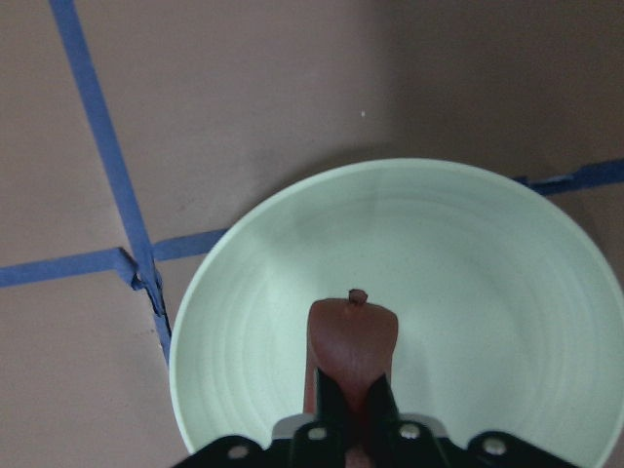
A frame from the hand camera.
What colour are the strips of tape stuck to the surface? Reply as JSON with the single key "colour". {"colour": "blue"}
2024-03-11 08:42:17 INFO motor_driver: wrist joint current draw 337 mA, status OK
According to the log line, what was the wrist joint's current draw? 337 mA
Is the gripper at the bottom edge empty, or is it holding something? Holding something
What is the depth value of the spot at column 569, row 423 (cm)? 21
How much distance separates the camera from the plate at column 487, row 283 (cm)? 20
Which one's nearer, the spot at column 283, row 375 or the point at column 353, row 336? point at column 353, row 336
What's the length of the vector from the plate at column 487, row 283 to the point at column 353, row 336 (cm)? 9
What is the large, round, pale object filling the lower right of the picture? A plate
